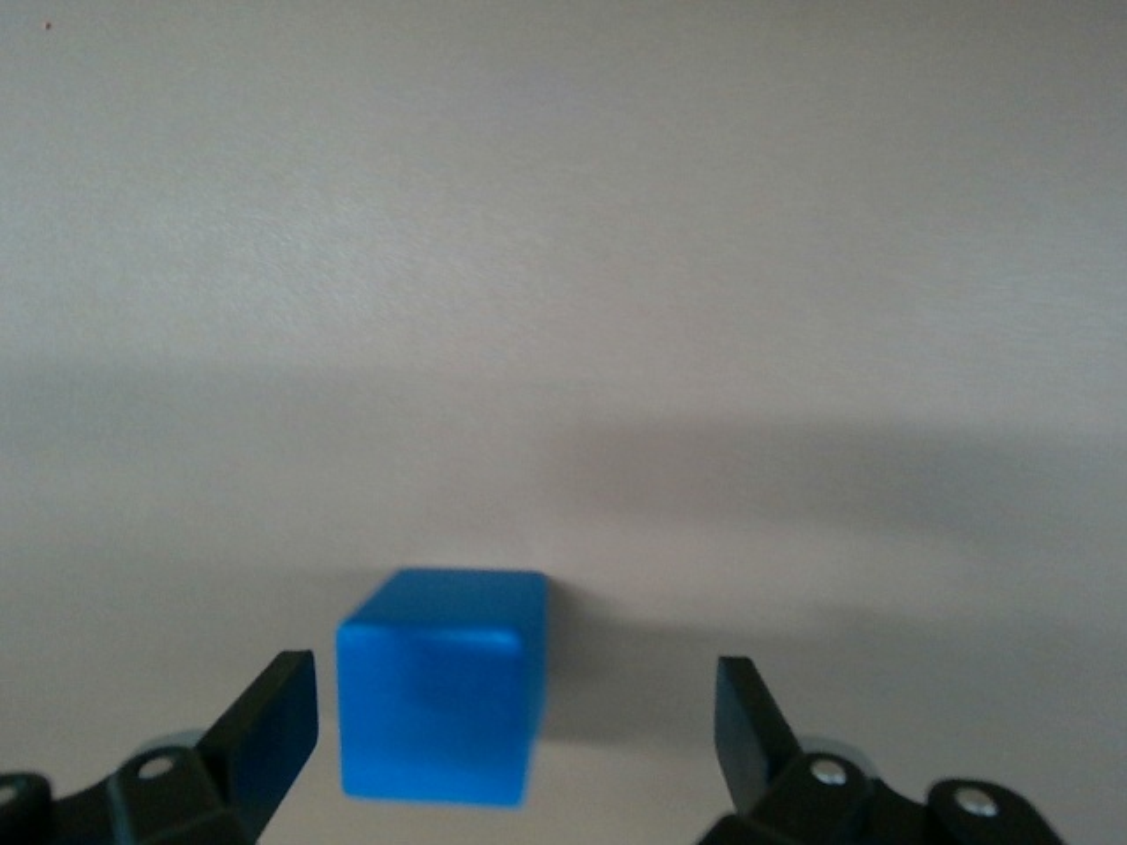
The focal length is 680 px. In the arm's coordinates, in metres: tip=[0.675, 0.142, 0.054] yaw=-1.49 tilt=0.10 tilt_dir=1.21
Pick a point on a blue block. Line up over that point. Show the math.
Blue block: at (441, 703)
Going straight down, the gripper lands at: (527, 658)
Offset right in the image ≈ -0.022 m
Offset up in the image ≈ -0.011 m
Image right, in the arm's axes = (cos(yaw), sin(yaw)) = (cos(-1.49), sin(-1.49)) = (0.081, -0.997)
Image up, in the arm's axes = (-sin(yaw), cos(yaw)) = (0.997, 0.081)
Move = offset right · image right + offset up · image up = -0.022 · (0.081, -0.997) + (-0.011) · (0.997, 0.081) = (-0.013, 0.021) m
Target = tip + move = (0.675, 0.142) + (-0.013, 0.021) = (0.662, 0.163) m
Length of the move = √((-0.013)² + 0.021²) = 0.025 m
Lined up before the move (within 0.02 m)? 0.025 ≥ 0.02, so no
